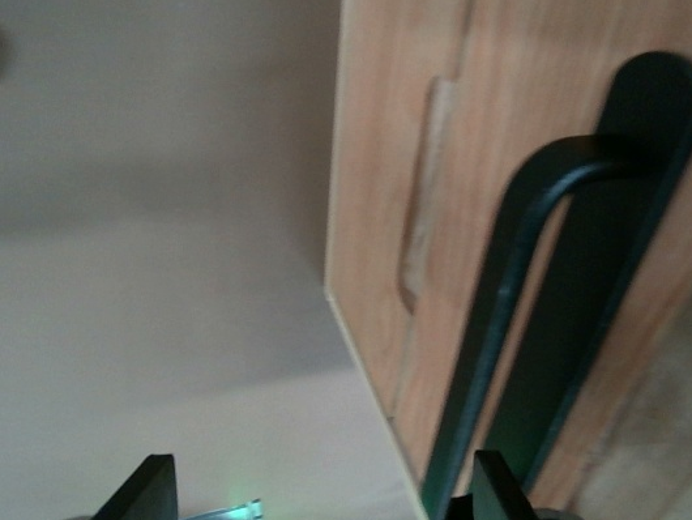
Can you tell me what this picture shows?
It shows a close, tilted view of a light wood-look piece of furniture with a bar-shaped handle on it, next to a plain pale surface.
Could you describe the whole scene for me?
A light wood-look furniture front with a long dark handle and a recessed slot fills the right side, seen at a tilt. A plain greyish-white surface takes up the left side. Dark gripper tips poke in along the bottom edge, with a small teal-tinted object between them.
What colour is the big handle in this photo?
The big handle is black.
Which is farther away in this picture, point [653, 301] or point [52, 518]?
Point [52, 518].
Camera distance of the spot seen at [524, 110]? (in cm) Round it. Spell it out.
Seventeen centimetres.
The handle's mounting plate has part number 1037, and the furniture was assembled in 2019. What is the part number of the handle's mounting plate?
The mounting plate's part number is 1037.
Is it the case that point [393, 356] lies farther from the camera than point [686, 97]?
Yes.
